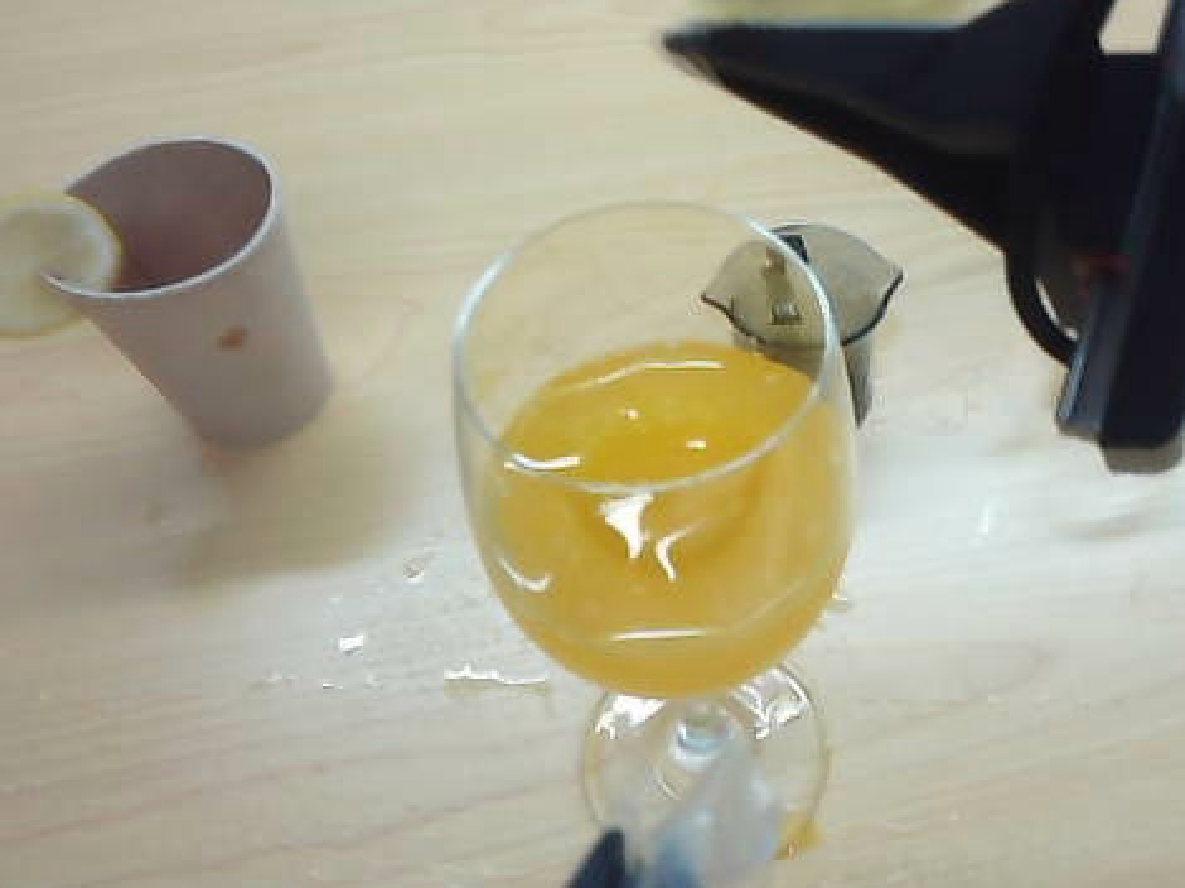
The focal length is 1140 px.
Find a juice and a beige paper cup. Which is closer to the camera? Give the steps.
Juice: at (666, 543), depth ≈ 20.4 cm
Beige paper cup: at (208, 309), depth ≈ 35.9 cm
Compare the depths: 20.4 < 35.9
Closer to the camera: juice
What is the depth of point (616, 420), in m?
0.232
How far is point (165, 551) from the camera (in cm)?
40.0
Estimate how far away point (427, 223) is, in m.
0.494
